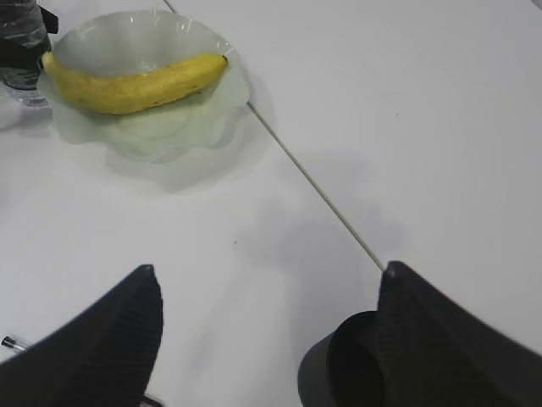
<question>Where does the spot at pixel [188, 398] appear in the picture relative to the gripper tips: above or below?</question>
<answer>below</answer>
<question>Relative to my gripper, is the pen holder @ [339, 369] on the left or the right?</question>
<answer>right</answer>
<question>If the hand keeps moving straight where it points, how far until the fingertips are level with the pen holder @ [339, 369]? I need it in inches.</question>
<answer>6.8 inches</answer>
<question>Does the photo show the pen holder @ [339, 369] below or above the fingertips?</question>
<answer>below</answer>
